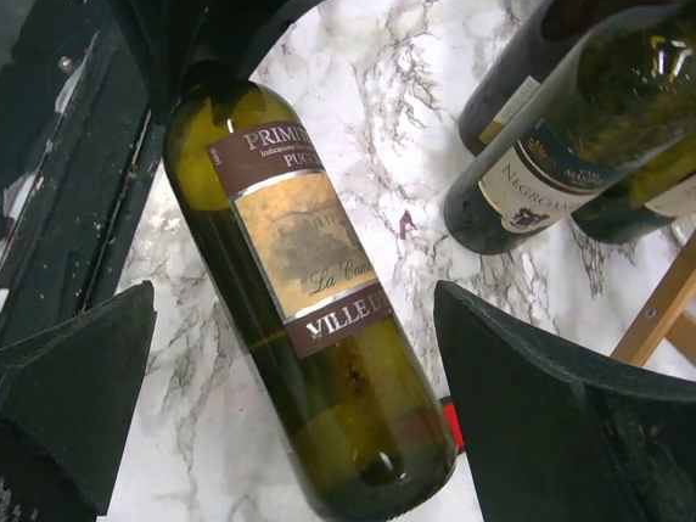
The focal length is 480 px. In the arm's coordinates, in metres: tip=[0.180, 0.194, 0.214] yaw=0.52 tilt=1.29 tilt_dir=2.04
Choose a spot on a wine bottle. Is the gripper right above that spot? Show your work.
Wine bottle: pixel (616, 105)
Going straight down, the gripper lands at: (275, 330)
Offset right in the picture ~ 0.165 m
Offset up in the picture ~ 0.109 m
Picture right, in the arm's axes = (cos(yaw), sin(yaw)) = (cos(0.52), sin(0.52)) = (0.868, 0.497)
Picture up, in the arm's axes = (-sin(yaw), cos(yaw)) = (-0.497, 0.868)
Move = offset right * picture right + offset up * picture up = 0.165 * (0.868, 0.497) + 0.109 * (-0.497, 0.868) = (0.089, 0.177) m
Target = tip + move = (0.180, 0.194) + (0.089, 0.177) = (0.269, 0.371) m
Length of the move = sqrt(0.089**2 + 0.177**2) = 0.198 m
Lined up (within 0.02 m)? 0.198 >= 0.02, so no
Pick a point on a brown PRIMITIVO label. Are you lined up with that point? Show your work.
Brown PRIMITIVO label: pixel (319, 273)
Going straight down, the gripper lands at: (275, 330)
Offset right in the picture ~ 0.017 m
Offset up in the picture ~ 0.023 m
Picture right, in the arm's axes = (cos(yaw), sin(yaw)) = (cos(0.52), sin(0.52)) = (0.868, 0.497)
Picture up, in the arm's axes = (-sin(yaw), cos(yaw)) = (-0.497, 0.868)
Move = offset right * picture right + offset up * picture up = 0.017 * (0.868, 0.497) + 0.023 * (-0.497, 0.868) = (0.003, 0.028) m
Target = tip + move = (0.180, 0.194) + (0.003, 0.028) = (0.183, 0.222) m
Length of the move = sqrt(0.003**2 + 0.028**2) = 0.028 m
Lined up (within 0.02 m)? 0.028 >= 0.02, so no
